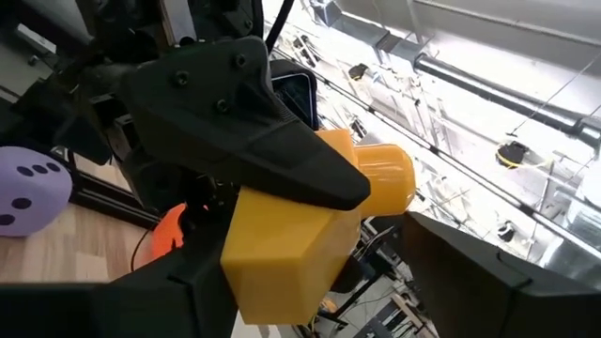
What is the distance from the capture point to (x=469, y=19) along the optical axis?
304.8 cm

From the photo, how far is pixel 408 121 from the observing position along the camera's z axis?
16.184ft

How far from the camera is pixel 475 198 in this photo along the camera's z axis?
15.234 ft

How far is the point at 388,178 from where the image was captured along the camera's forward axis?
10.4 centimetres

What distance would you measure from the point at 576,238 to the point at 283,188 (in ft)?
15.445

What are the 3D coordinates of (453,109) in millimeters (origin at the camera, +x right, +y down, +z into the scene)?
(1966, -788, 3941)

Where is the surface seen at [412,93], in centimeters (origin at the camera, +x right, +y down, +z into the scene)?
(158.4, -109.0, 433.2)

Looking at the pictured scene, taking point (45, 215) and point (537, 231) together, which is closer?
point (45, 215)

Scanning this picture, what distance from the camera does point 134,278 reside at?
0.200ft

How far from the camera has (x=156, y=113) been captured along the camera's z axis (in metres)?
0.094

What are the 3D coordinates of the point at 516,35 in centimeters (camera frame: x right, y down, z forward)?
(196.1, -123.3, 276.7)

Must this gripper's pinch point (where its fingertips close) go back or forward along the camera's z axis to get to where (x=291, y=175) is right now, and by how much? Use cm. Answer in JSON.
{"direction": "back", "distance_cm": 2.1}

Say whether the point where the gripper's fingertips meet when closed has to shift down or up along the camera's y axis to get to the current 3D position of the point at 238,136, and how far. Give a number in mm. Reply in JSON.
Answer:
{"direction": "up", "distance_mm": 29}

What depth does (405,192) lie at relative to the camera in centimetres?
10.4

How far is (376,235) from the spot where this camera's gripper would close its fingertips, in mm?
3254

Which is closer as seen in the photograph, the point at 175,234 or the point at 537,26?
the point at 175,234

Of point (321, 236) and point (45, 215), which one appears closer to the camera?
point (321, 236)

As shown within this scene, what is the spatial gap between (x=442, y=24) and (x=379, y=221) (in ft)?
7.448

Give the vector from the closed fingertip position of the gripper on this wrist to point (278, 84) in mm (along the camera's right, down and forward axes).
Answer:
(-23, -67, 67)

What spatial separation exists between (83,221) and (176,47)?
49.0cm

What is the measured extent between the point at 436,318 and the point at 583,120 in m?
3.573

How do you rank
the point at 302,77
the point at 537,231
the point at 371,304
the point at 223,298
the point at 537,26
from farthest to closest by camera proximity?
the point at 537,231 → the point at 371,304 → the point at 537,26 → the point at 302,77 → the point at 223,298

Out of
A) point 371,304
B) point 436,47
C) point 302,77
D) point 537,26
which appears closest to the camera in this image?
point 302,77

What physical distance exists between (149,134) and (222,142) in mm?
26

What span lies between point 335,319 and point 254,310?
3.592m

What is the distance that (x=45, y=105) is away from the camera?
0.409 metres

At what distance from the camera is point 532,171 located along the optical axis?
3557 mm
